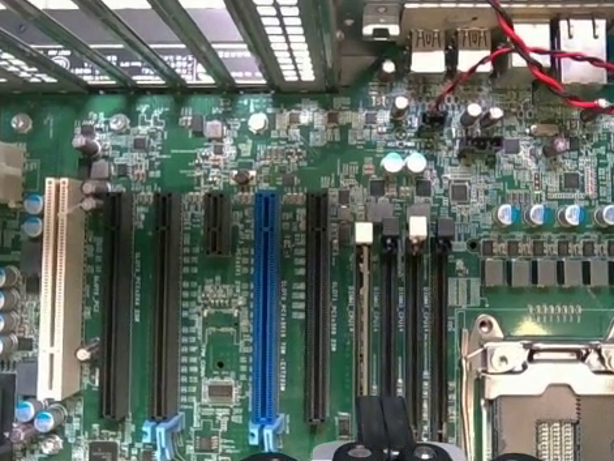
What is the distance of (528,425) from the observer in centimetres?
19.9

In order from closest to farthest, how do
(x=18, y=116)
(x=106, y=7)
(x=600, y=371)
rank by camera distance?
(x=106, y=7)
(x=600, y=371)
(x=18, y=116)

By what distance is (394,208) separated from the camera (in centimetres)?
21.0

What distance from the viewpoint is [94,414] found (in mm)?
217

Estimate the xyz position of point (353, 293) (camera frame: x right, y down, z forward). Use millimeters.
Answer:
(19, 25, 208)

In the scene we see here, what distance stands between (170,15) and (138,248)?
10.2 cm

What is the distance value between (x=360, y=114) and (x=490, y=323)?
0.10 meters

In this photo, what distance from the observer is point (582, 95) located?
192 millimetres

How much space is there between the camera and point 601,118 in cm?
20.3

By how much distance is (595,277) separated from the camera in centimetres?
19.6

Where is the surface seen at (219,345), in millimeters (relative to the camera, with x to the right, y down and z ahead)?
(-35, 47, 214)

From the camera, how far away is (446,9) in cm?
17.7

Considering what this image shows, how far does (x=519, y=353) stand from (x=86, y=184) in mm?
185

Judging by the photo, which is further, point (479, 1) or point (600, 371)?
point (600, 371)

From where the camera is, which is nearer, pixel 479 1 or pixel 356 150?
pixel 479 1

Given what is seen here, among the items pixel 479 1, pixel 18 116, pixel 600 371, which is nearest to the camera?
pixel 479 1

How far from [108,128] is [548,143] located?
0.605 feet

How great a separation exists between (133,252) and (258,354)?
67 mm

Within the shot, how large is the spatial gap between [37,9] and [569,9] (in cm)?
17.2

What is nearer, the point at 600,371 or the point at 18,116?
the point at 600,371

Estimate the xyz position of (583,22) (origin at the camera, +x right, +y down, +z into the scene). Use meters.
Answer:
(0.100, -0.075, 0.176)

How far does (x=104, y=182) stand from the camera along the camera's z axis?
0.720 feet

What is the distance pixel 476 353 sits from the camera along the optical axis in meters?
0.20
